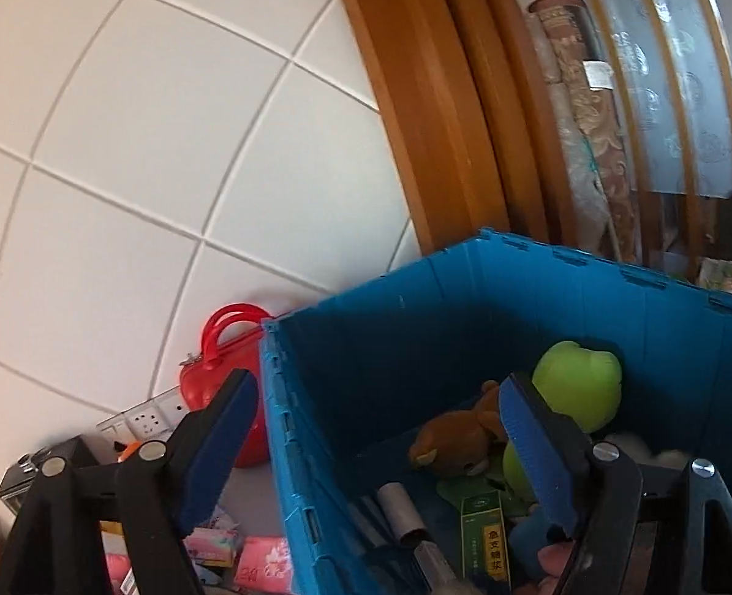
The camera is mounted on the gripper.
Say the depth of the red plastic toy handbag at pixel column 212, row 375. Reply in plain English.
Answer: Its depth is about 60.3 cm.
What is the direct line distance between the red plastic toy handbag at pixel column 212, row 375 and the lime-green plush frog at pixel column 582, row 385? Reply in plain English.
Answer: Around 55.9 cm, point to point.
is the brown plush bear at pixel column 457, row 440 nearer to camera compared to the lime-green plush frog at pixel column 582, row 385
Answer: nope
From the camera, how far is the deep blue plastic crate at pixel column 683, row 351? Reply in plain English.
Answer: It's 27.7 cm away.
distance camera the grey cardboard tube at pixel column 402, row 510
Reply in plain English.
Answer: About 46.1 cm from the camera.
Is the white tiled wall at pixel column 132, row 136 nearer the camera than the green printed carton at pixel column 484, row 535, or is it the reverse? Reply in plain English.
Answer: That's the green printed carton.
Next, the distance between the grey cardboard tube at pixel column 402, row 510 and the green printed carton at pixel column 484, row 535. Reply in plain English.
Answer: approx 13.1 cm
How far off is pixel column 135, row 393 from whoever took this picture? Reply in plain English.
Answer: 66.5 cm, roughly.
